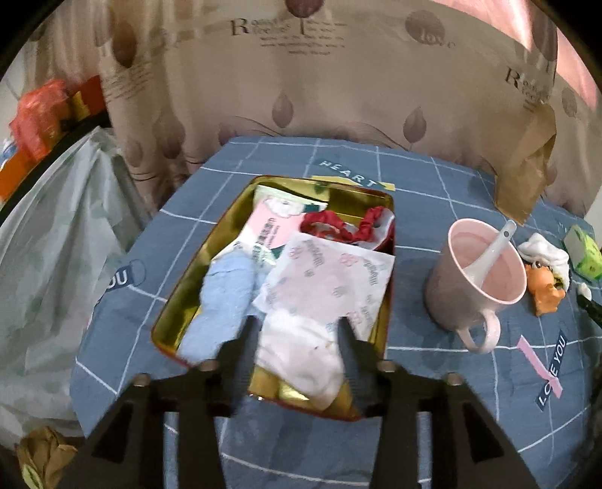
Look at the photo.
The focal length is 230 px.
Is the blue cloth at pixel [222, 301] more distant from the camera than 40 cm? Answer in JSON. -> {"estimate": false}
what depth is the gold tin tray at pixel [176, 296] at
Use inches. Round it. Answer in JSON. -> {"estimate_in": 7}
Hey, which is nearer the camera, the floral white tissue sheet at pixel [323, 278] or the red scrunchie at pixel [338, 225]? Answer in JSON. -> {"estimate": "floral white tissue sheet"}
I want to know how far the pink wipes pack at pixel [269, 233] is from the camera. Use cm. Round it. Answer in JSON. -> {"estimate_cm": 23}
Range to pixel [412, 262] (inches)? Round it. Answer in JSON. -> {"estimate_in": 10}
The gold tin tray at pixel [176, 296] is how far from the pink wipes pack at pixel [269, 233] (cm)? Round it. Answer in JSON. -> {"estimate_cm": 11}
